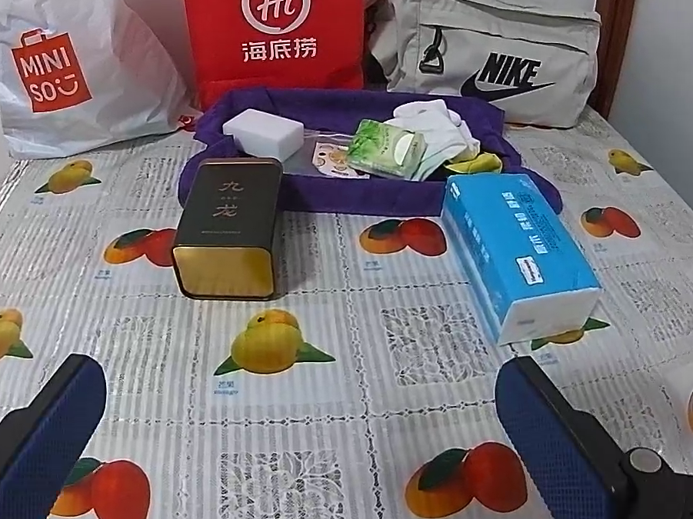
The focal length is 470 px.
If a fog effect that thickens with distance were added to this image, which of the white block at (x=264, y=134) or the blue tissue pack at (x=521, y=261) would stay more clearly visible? the blue tissue pack
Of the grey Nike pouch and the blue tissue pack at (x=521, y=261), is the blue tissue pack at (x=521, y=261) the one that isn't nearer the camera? no
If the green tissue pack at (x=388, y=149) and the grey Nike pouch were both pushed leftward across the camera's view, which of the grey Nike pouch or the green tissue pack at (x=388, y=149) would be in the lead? the green tissue pack
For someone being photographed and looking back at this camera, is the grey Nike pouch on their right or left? left
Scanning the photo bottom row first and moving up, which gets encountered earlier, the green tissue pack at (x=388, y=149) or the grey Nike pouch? the green tissue pack
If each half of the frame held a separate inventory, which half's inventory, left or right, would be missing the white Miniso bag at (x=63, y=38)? right
